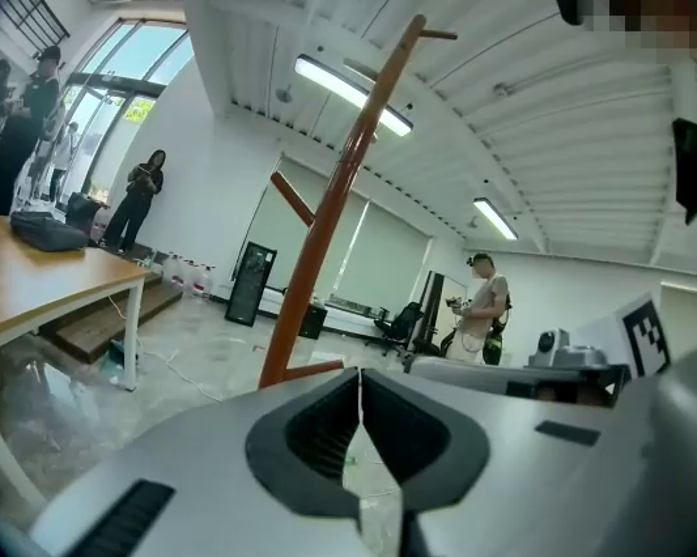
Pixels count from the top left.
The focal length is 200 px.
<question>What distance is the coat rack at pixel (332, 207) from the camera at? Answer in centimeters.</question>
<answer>about 23.7 centimeters</answer>
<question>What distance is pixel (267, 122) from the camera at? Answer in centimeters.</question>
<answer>about 254.3 centimeters</answer>
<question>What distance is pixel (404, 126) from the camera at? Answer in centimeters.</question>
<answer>about 150.3 centimeters</answer>
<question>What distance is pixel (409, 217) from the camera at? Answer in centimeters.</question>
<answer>about 368.2 centimeters</answer>
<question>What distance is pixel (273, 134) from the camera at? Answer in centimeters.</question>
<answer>about 263.7 centimeters</answer>
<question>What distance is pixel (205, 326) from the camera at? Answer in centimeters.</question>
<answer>about 201.4 centimeters</answer>
